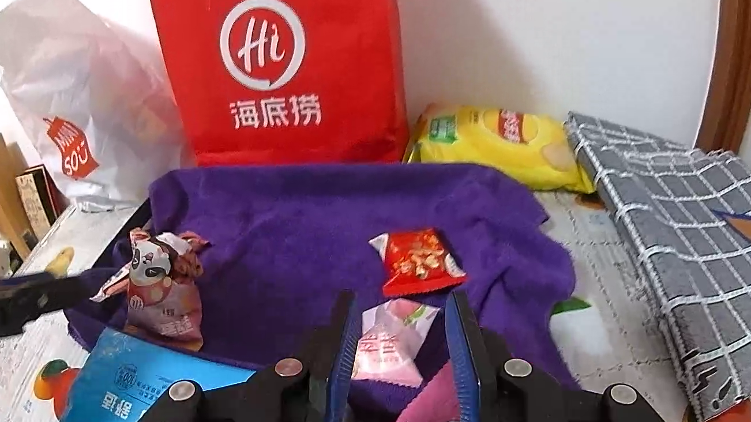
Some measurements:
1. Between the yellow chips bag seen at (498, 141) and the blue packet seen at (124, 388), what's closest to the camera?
blue packet
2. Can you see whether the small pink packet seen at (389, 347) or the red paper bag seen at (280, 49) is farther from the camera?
red paper bag
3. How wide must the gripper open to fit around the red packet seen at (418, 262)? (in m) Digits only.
0.046
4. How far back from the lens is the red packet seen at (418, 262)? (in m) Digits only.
0.238
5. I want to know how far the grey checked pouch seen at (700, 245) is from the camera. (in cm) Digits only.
22.7
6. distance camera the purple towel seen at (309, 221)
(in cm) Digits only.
30.5
